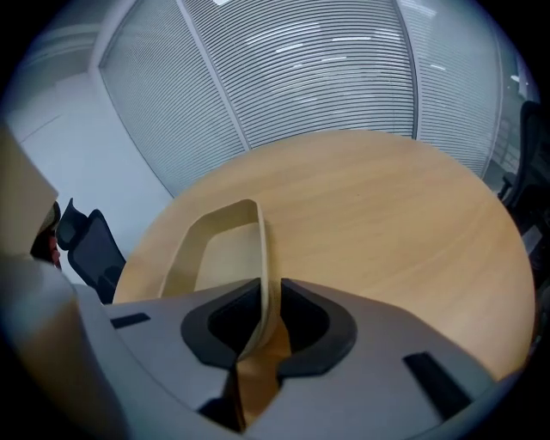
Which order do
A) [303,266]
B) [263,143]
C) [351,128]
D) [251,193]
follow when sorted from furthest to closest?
1. [263,143]
2. [351,128]
3. [251,193]
4. [303,266]

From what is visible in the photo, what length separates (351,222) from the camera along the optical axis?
0.154 metres

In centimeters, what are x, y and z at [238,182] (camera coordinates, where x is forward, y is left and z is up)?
(37.5, 10.9, 10.5)

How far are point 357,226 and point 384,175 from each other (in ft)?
0.454

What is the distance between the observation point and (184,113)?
0.626m

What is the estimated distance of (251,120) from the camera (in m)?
0.654

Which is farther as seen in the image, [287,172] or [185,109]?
[185,109]

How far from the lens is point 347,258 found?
12.5cm

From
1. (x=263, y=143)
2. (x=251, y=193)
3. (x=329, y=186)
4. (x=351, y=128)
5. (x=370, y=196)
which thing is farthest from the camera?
(x=263, y=143)

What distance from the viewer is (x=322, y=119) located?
1.925 ft

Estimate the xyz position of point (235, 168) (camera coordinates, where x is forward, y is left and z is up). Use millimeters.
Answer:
(500, 163, 199)

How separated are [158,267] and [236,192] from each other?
260 mm

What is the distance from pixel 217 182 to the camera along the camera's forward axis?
45.3 centimetres

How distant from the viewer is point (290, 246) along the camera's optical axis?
16.2cm

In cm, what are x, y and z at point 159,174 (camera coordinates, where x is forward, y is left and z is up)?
(103.6, 118.4, 44.6)

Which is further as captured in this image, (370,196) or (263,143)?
(263,143)

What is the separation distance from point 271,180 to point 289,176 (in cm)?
4.6

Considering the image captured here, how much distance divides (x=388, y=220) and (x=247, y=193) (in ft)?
0.904

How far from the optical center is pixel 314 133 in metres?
0.541

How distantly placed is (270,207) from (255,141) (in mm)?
700

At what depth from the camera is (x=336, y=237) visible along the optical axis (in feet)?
0.485

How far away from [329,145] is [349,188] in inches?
9.93

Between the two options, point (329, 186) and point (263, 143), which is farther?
point (263, 143)
